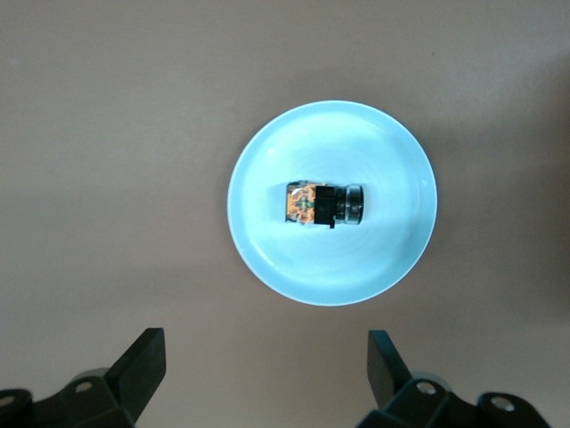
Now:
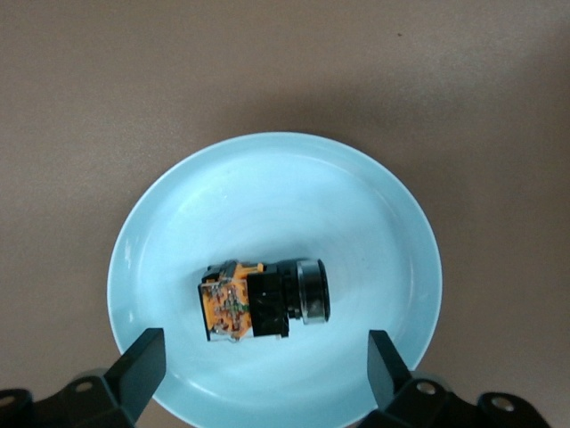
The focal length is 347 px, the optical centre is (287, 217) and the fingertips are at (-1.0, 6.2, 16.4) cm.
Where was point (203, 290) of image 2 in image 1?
[289, 189]
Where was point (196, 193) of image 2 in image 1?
[291, 134]
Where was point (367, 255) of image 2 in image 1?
[390, 192]
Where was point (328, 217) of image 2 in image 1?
[369, 162]
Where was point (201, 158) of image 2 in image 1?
[300, 111]
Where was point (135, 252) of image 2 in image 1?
[249, 165]
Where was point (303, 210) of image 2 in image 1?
[354, 155]
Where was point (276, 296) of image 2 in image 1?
[331, 200]
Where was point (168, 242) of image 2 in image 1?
[268, 162]
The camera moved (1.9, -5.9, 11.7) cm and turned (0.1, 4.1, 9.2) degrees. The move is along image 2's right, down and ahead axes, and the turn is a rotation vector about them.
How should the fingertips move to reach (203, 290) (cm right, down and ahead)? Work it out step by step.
Same point in image 1: (289, 189)
Lens distortion: small
Corrected for the turn = (289, 189) rotated by (-0.1, -4.1, -9.2) degrees = (260, 192)
Disparity in y = 192 - 290 = -98 px
Pixels from centre = 192 - 217 = -25 px
Depth = (focal length * move down - pixels from centre * move ahead) / disparity = (347 * (-5.9) - (-25) * 11.7) / (-98) = (-2047.3 - (-292.5)) / (-98) = -1754.8 / (-98) = 17.9 cm
Right of the camera = (x - centre x) * depth / focal length = (203 - 287) * 17.9 / 347 = -4.3 cm
Down from the camera = (y - centre y) * depth / focal length = (290 - 217) * 17.9 / 347 = 3.8 cm
From the fingertips = (right, down, depth) - fingertips = (-4.3, 3.8, 17.9) - (-1.0, 6.2, 16.4) = (-3.3, -2.4, 1.5) cm
If I closed now, would that point be between the fingertips? no
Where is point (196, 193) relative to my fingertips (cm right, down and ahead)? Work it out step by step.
Same point in image 1: (291, 134)
Lens distortion: small
Corrected for the turn = (291, 134) rotated by (-0.1, -4.1, -9.2) degrees = (253, 137)
Disparity in x = 253 - 196 = 57 px
Pixels from centre = 253 - 287 = -34 px
Depth = (focal length * move right - pixels from centre * move ahead) / disparity = (347 * 1.9 - (-34) * 11.7) / 57 = (659.3 - (-397.8)) / 57 = 1057.1 / 57 = 18.5 cm
Right of the camera = (x - centre x) * depth / focal length = (196 - 287) * 18.5 / 347 = -4.9 cm
Down from the camera = (y - centre y) * depth / focal length = (193 - 217) * 18.5 / 347 = -1.3 cm
From the fingertips = (right, down, depth) - fingertips = (-4.9, -1.3, 18.5) - (-1.0, 6.2, 16.4) = (-3.9, -7.5, 2.1) cm
If I closed now, would that point be between the fingertips? no
